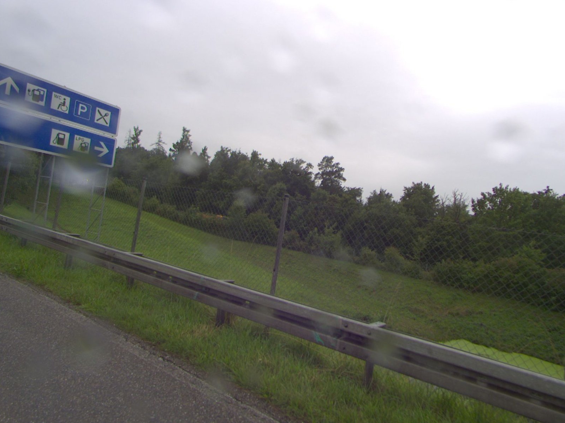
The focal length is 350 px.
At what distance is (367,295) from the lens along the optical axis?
37.2 m

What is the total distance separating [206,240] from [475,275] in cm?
3687

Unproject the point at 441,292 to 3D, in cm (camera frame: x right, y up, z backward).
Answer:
(1682, -825, -3555)

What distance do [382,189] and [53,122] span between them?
59.9 metres

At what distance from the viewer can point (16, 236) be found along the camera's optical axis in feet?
24.1

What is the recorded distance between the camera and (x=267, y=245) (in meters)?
52.2

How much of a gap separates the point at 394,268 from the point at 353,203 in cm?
3036

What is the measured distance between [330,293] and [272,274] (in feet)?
23.6

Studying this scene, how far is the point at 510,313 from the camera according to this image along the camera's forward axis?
30921 millimetres

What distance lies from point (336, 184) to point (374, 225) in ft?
61.3

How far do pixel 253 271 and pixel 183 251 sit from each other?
11.0 metres

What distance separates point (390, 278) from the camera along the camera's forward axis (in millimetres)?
39205

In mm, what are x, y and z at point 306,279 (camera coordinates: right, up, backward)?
(2866, -7682, -40725)

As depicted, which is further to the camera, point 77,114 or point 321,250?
point 321,250

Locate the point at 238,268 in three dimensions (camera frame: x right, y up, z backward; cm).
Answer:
(-492, -619, -3948)

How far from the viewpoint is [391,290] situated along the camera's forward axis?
37.2 metres

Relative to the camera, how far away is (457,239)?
55.8 m

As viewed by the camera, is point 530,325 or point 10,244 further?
point 530,325

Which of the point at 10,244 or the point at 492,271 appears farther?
the point at 492,271

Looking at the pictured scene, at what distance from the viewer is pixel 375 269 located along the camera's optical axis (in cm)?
4171

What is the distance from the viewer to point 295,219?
72138 mm

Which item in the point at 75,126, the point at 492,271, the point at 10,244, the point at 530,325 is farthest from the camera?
the point at 492,271

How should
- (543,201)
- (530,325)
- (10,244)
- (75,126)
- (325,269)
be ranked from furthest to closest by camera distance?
(543,201) → (325,269) → (530,325) → (75,126) → (10,244)
